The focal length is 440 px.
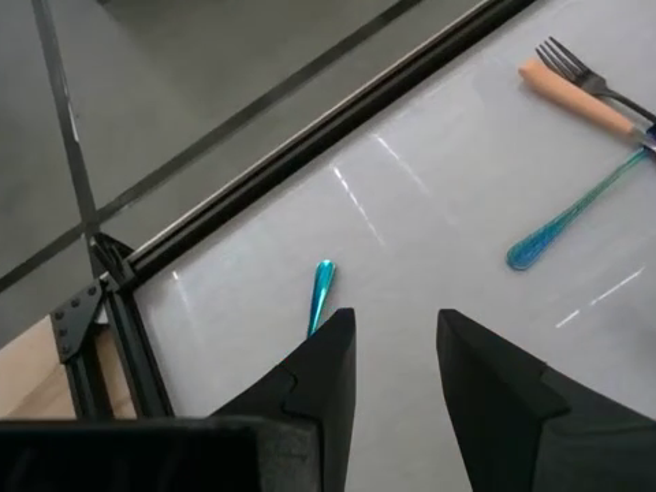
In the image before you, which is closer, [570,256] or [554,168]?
[570,256]

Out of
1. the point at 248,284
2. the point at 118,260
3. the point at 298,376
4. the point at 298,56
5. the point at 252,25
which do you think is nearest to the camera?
the point at 298,376

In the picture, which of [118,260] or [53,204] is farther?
[53,204]

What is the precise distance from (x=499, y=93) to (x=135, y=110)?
6.433 ft

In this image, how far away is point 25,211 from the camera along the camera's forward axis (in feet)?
6.55

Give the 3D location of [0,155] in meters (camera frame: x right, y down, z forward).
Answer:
(-1.582, -0.439, 2.242)

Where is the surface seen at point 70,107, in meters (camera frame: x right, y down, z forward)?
(-1.231, -0.664, 2.201)

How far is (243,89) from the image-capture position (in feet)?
6.00

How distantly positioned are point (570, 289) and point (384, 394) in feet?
0.51

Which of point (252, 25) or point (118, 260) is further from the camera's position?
point (252, 25)

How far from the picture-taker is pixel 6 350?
0.49m

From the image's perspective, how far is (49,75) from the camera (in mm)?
2385

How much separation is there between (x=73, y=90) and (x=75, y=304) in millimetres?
2215

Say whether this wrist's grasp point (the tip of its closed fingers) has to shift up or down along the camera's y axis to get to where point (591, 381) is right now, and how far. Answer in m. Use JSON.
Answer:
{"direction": "down", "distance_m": 0.071}

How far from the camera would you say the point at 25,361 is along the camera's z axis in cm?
46.3

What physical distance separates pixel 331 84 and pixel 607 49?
4.558ft

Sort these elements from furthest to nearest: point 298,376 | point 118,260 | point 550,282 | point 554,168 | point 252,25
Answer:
point 252,25 > point 118,260 > point 554,168 > point 550,282 > point 298,376

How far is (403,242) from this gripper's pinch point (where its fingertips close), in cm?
26.8

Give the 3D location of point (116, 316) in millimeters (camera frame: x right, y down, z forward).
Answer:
(-199, 67, 430)

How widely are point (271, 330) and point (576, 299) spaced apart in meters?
0.24

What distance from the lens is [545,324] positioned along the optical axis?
1.003 ft

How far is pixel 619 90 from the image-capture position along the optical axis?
35.5 cm

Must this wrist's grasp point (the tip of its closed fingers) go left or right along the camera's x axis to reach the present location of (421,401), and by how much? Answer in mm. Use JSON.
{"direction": "right", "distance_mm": 51}

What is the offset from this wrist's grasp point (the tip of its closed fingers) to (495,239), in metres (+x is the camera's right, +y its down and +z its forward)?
(0.115, -0.025, 0.235)

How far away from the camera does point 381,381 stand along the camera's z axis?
333 millimetres

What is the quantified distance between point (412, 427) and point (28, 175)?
2324mm

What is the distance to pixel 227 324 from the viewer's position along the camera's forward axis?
0.40 metres
